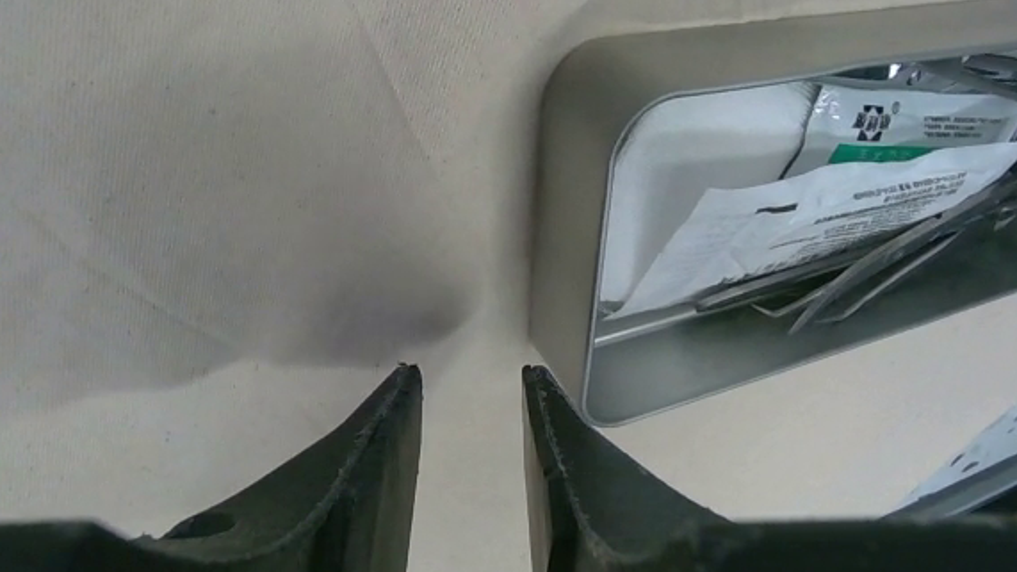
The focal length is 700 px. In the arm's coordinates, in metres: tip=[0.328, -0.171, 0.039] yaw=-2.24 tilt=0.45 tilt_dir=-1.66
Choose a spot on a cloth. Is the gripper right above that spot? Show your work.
Cloth: at (241, 61)
Where the gripper would land: (443, 315)
Error right in the image: about -0.033 m
Error up in the image: about 0.066 m
Image right, in the arm's axes = (cos(yaw), sin(yaw)) = (cos(-2.24), sin(-2.24)) = (-0.620, -0.784)
Image up, in the arm's axes = (-sin(yaw), cos(yaw)) = (0.784, -0.620)
Move = error right * image right + error up * image up = -0.033 * (-0.620, -0.784) + 0.066 * (0.784, -0.620) = (0.072, -0.015) m
New position = tip + move = (0.328, -0.171) + (0.072, -0.015) = (0.400, -0.186) m
Distance to move = sqrt(0.072^2 + (-0.015)^2) = 0.074 m
Lined up (within 0.02 m)? 0.074 >= 0.02, so no
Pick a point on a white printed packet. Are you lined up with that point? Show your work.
White printed packet: at (743, 234)
Where the gripper would land: (443, 315)
Error right in the image: about 0.071 m
Error up in the image: about 0.014 m
Image right, in the arm's axes = (cos(yaw), sin(yaw)) = (cos(-2.24), sin(-2.24)) = (-0.620, -0.784)
Image up, in the arm's axes = (-sin(yaw), cos(yaw)) = (0.784, -0.620)
Move = error right * image right + error up * image up = 0.071 * (-0.620, -0.784) + 0.014 * (0.784, -0.620) = (-0.033, -0.064) m
New position = tip + move = (0.328, -0.171) + (-0.033, -0.064) = (0.295, -0.235) m
Distance to move = sqrt((-0.033)^2 + (-0.064)^2) = 0.072 m
Lined up (within 0.02 m)? 0.072 >= 0.02, so no
